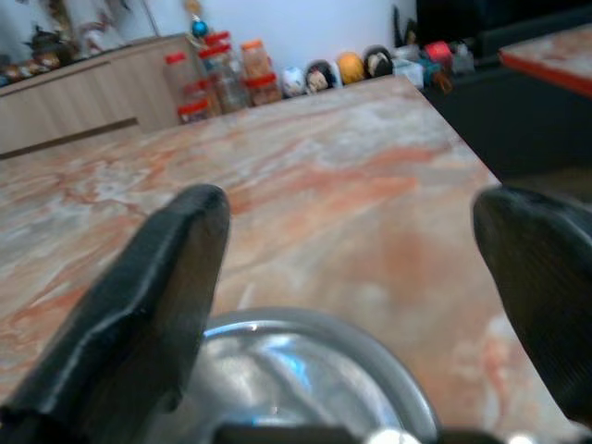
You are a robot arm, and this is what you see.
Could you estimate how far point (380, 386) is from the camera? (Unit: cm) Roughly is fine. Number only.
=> 11
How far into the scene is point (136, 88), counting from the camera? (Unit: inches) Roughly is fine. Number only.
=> 41
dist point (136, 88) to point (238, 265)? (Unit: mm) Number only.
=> 975
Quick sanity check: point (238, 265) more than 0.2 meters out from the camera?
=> yes
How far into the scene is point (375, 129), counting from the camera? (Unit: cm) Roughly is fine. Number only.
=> 44
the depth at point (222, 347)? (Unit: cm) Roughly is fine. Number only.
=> 14
